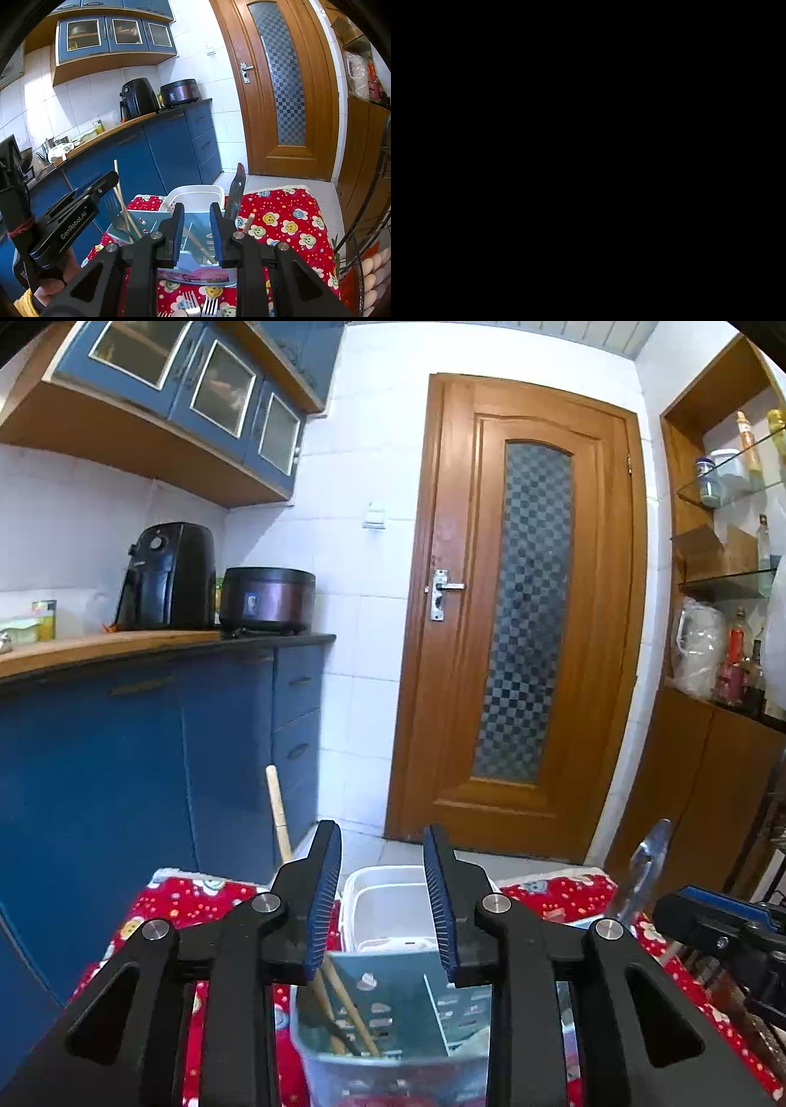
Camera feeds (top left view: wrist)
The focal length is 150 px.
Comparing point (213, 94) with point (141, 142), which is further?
point (213, 94)

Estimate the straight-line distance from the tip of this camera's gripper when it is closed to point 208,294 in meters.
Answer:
0.177

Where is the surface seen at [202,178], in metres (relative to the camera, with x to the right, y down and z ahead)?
(0.062, 0.076, 1.304)

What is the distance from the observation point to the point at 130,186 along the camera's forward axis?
0.709 metres

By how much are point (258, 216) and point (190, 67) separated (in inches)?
54.95

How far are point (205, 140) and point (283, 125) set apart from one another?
68.1 cm

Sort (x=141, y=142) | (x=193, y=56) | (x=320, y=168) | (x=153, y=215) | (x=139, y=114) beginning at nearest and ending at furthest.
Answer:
(x=153, y=215) → (x=141, y=142) → (x=139, y=114) → (x=320, y=168) → (x=193, y=56)

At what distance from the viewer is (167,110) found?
0.873m

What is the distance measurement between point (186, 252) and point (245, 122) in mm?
1236

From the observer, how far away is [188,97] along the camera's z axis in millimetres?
1085

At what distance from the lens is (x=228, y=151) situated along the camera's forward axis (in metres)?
1.468

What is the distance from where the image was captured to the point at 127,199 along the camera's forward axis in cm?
69.6

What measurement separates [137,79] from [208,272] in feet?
3.549

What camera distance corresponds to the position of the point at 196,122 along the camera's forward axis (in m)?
1.152

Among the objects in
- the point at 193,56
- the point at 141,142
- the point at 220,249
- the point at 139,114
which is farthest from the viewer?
the point at 193,56

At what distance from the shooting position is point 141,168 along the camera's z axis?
76.6cm

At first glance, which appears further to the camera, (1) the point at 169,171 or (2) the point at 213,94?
(2) the point at 213,94

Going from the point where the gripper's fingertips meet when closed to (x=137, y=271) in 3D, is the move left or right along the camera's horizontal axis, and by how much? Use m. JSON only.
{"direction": "left", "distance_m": 0.026}

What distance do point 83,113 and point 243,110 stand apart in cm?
127.8

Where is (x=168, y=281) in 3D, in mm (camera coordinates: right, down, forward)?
(-50, 204, 213)

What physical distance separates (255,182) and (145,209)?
1136 millimetres

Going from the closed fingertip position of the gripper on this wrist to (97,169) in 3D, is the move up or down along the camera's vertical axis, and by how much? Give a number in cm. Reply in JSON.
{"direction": "up", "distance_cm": 3.6}

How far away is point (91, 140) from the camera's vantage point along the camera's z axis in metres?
0.500

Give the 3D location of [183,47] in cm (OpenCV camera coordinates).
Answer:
(-12.4, -117.5, 107.6)

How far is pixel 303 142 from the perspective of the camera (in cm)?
100.4

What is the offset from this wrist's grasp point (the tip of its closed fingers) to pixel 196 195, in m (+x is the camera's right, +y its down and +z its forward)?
(0.000, 0.027, 0.228)

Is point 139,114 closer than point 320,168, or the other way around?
point 139,114
